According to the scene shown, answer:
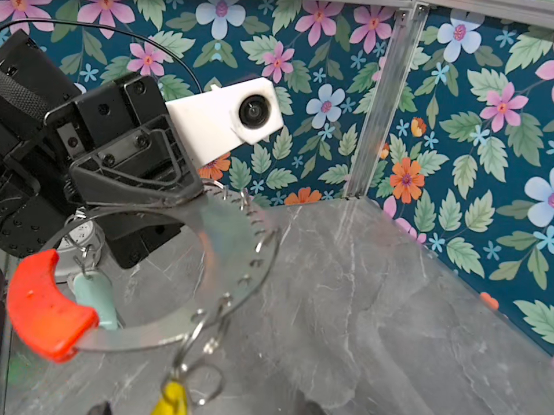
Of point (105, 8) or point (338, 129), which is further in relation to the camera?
point (338, 129)

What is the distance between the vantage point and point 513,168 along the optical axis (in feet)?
2.284

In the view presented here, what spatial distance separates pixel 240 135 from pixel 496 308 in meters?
0.631

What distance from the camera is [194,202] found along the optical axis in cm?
19.3

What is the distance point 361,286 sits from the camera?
0.678 metres

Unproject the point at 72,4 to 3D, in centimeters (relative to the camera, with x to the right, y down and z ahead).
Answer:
(-30.6, -28.7, 53.1)

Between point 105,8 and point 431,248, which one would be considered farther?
point 431,248

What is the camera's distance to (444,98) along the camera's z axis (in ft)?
2.585

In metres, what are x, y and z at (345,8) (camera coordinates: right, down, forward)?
(0.118, -0.347, 0.753)

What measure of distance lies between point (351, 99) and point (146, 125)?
0.718m

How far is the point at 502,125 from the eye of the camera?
70.2cm

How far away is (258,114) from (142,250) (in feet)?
0.377

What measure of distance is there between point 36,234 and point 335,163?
0.747m

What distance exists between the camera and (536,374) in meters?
0.608

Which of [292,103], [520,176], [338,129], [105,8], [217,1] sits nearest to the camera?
[105,8]

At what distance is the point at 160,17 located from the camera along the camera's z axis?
0.602 metres

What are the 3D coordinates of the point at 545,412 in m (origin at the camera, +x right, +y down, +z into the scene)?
(0.320, 0.236, 0.557)

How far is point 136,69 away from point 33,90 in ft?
1.375

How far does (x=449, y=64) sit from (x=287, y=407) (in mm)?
622

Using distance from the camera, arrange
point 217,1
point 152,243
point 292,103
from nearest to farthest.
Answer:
1. point 152,243
2. point 217,1
3. point 292,103

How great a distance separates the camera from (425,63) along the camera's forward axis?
81.4cm

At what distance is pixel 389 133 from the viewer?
2.964 feet

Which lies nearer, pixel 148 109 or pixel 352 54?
pixel 148 109
